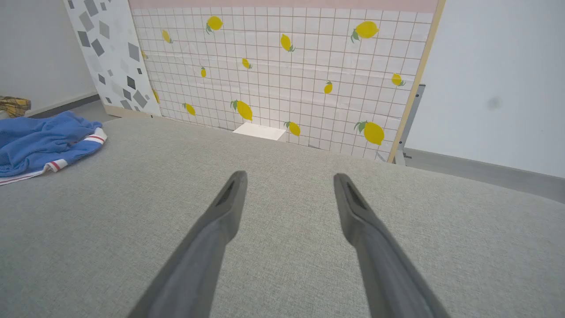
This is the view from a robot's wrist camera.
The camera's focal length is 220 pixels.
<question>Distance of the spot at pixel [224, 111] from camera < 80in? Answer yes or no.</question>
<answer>yes</answer>
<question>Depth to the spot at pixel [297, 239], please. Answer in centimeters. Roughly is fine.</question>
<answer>26cm, roughly.</answer>
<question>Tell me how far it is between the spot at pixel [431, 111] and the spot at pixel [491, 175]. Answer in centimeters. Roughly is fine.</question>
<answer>40cm or so.</answer>
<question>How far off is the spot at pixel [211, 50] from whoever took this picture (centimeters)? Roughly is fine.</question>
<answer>94cm.</answer>
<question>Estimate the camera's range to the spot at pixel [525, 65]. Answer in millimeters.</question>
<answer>Roughly 722mm from the viewpoint.</answer>
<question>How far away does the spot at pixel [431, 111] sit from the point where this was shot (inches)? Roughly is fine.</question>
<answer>36in.</answer>
